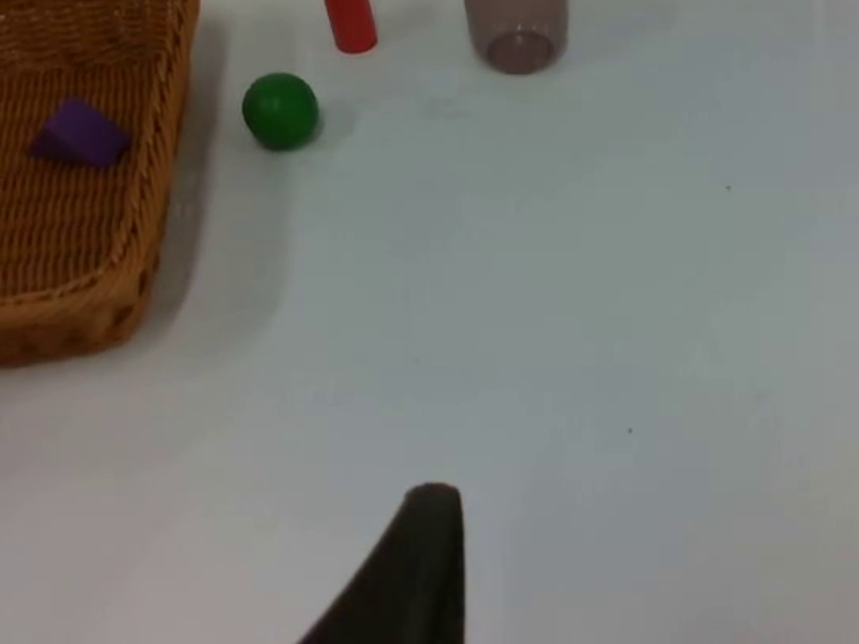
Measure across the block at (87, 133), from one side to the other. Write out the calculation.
Actual size ≈ 3.5 cm
Edges: (67, 163), (102, 114)
Size in the image = √((102 − 67)² + (163 − 114)²) = 60 px
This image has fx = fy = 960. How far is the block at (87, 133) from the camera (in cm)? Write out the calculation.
Depth = focal length × actual size ÷ size in the image = 960 × 3.5 ÷ 60 = 56.0 cm
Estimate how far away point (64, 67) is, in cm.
64.5
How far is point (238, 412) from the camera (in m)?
0.47
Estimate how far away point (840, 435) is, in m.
0.43
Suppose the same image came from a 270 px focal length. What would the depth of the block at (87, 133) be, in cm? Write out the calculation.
Depth = focal length × actual size ÷ size in the image = 270 × 3.5 ÷ 60 = 15.8 cm
